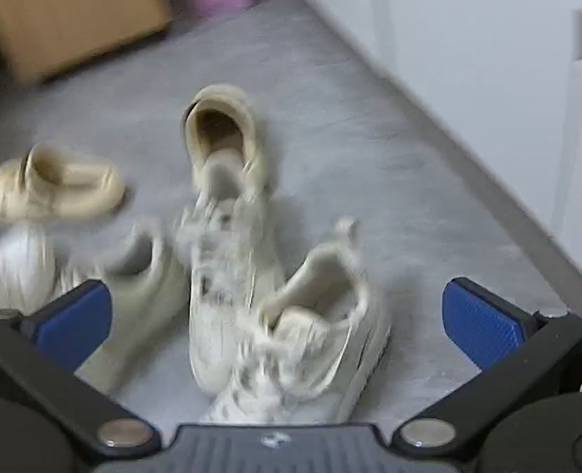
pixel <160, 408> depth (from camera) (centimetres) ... 51.3
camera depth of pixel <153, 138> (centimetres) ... 88.2
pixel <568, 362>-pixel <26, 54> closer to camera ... pixel <568, 362>
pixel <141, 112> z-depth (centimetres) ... 95.9
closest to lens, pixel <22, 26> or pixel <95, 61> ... pixel <22, 26>
